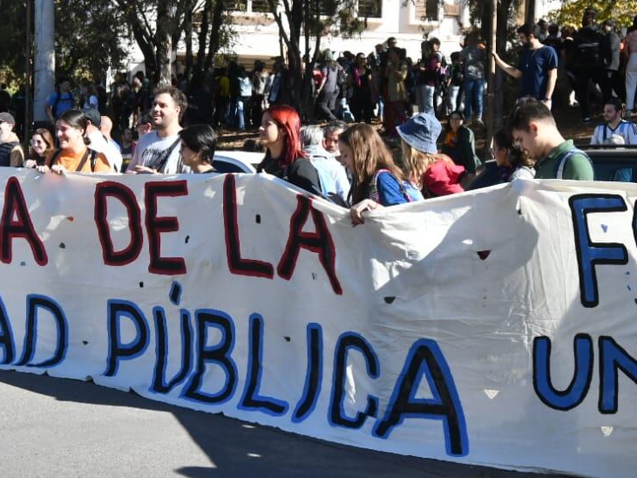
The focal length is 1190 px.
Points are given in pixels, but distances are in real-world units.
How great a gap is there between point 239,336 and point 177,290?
584 millimetres

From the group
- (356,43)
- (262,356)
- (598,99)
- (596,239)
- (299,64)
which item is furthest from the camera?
(356,43)

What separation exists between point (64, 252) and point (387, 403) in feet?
9.21

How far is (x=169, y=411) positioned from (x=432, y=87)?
15.6 metres

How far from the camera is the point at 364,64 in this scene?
80.8 feet

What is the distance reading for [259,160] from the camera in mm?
12016

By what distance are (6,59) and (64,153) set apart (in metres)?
19.8

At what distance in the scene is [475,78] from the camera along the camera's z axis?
20.0 meters

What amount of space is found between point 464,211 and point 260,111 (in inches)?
798

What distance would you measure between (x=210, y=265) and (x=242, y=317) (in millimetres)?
415

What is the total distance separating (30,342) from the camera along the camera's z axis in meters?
8.15

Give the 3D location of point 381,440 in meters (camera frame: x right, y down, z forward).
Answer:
(0.33, 1.07, 6.32)

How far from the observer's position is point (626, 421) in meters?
5.57

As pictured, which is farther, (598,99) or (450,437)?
(598,99)

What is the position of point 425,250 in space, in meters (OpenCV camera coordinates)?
(0.57, 0.06, 6.36)

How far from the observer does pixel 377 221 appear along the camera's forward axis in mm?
6501

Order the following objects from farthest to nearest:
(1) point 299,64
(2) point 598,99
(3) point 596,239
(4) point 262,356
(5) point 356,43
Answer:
(5) point 356,43 > (1) point 299,64 > (2) point 598,99 > (4) point 262,356 > (3) point 596,239

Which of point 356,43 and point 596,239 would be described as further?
point 356,43

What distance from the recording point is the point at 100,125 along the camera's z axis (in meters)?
11.3

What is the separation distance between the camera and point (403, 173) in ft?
23.5

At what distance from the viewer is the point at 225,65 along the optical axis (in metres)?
32.1

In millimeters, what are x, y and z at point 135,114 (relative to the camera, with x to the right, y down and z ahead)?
(-4022, -2728, 25905)
